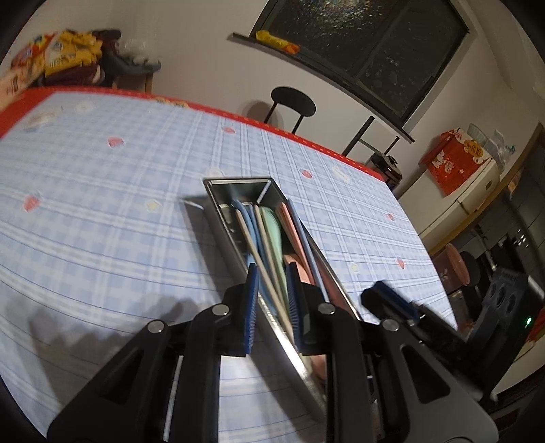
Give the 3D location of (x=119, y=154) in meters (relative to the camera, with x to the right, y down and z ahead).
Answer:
(-0.217, -0.091, 0.229)

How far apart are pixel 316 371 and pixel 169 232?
19.9 centimetres

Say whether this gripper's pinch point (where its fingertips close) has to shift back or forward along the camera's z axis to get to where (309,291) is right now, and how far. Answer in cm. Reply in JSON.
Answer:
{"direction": "back", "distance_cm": 3.8}

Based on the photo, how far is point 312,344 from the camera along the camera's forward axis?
0.213ft

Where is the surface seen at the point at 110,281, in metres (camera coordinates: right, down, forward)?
(-0.144, 0.056, 0.139)

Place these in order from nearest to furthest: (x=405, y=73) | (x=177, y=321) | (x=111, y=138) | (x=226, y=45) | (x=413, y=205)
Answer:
(x=177, y=321) → (x=111, y=138) → (x=226, y=45) → (x=405, y=73) → (x=413, y=205)

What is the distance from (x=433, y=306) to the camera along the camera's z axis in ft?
1.088

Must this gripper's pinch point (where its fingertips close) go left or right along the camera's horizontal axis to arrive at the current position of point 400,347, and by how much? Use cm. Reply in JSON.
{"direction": "right", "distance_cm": 4.3}

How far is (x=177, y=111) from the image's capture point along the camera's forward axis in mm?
367

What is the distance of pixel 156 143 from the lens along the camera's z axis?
27.7cm

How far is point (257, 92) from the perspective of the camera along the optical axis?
1049mm

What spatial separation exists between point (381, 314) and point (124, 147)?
1.217 feet

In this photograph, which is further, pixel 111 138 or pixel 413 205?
pixel 413 205

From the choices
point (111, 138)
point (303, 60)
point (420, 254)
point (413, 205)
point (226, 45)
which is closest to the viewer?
point (111, 138)

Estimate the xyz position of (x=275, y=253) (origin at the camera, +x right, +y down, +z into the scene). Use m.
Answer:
(0.003, 0.036, 0.216)

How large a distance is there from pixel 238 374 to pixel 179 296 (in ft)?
0.286

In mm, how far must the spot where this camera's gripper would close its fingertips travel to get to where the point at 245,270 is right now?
44

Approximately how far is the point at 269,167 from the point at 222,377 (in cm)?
32.6

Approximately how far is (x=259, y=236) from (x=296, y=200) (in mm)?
133

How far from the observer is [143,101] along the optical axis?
0.341 metres

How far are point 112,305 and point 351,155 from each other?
166.8 centimetres

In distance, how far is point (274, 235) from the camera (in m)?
0.231

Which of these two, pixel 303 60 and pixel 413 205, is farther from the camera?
pixel 413 205

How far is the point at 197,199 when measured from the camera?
0.248 meters

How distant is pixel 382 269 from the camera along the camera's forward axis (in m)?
0.328

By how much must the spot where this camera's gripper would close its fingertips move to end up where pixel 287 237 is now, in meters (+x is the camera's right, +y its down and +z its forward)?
(0.018, -0.013, 0.107)

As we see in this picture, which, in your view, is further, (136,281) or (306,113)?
(306,113)
